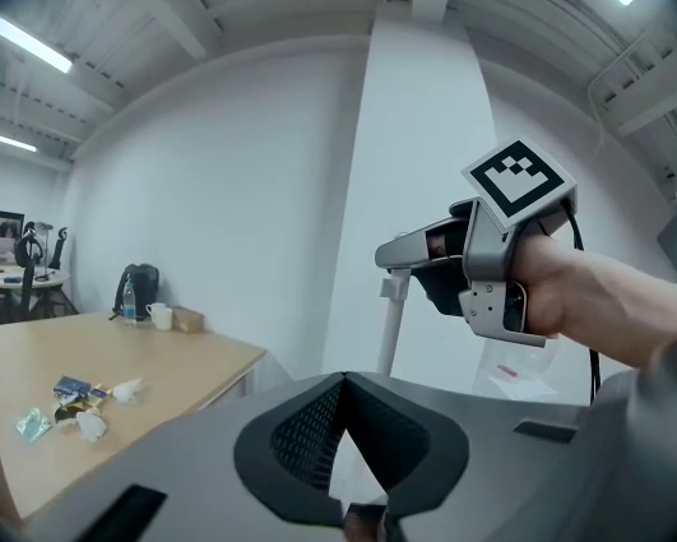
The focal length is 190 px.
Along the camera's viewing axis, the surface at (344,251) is 23.1 in out.
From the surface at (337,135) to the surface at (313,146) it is 5.1 in.
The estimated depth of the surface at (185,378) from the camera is 20.3 in.
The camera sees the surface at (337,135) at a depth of 33.0 in.
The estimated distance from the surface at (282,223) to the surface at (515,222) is 34.8 in.
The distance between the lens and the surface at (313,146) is 33.6 in.
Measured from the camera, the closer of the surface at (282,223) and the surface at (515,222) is the surface at (515,222).
